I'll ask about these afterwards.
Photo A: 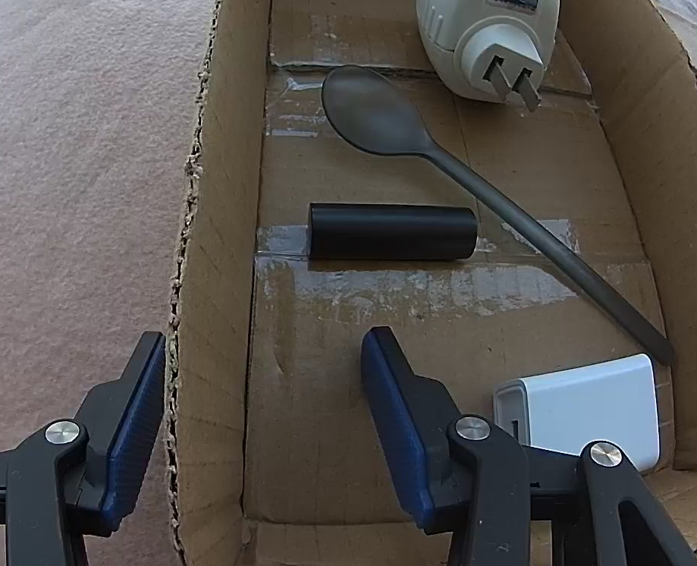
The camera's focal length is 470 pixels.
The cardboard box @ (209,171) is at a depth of 9.1cm.
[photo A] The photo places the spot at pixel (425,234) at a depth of 14.2cm.
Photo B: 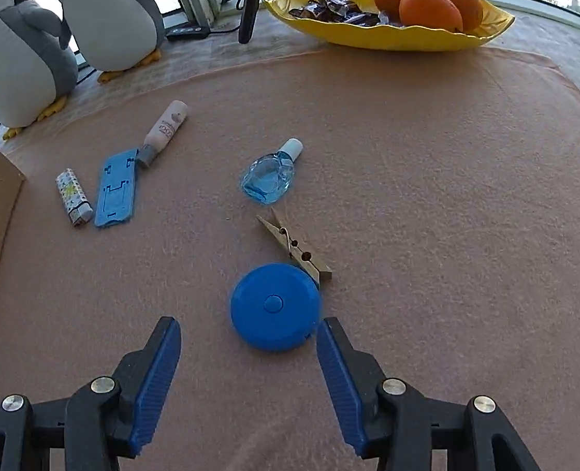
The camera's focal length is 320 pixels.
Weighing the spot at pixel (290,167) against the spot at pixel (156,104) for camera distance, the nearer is the spot at pixel (290,167).
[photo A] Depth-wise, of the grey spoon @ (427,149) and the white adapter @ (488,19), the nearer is the white adapter.
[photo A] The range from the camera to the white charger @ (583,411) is 11.3cm.
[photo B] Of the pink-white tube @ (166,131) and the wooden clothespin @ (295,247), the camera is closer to the wooden clothespin.
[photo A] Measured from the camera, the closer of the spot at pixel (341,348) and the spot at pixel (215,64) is the spot at pixel (215,64).
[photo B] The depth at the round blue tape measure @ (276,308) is 16.9cm.
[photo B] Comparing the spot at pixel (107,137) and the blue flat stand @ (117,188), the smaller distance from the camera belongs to the blue flat stand @ (117,188).
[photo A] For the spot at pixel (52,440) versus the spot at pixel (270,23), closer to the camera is the spot at pixel (52,440).
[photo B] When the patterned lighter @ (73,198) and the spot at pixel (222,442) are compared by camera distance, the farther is the patterned lighter @ (73,198).
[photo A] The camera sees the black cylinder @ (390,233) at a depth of 14.1cm.
